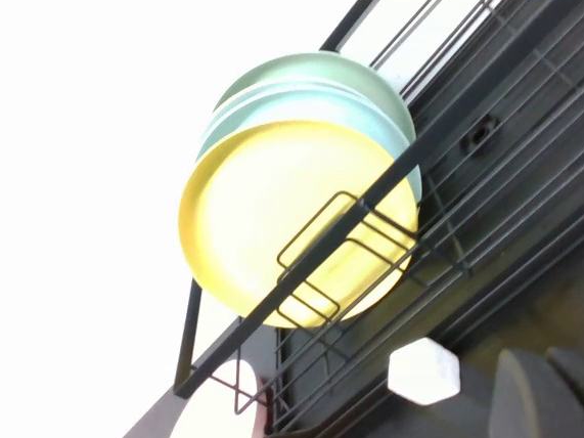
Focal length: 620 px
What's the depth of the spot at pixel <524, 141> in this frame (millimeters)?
490 mm
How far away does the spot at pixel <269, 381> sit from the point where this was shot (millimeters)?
558 mm
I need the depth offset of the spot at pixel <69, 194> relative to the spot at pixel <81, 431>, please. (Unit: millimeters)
-196 mm
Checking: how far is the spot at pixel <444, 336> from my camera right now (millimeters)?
451 mm
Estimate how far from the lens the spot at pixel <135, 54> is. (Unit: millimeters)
649 mm
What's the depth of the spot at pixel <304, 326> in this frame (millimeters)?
537 mm
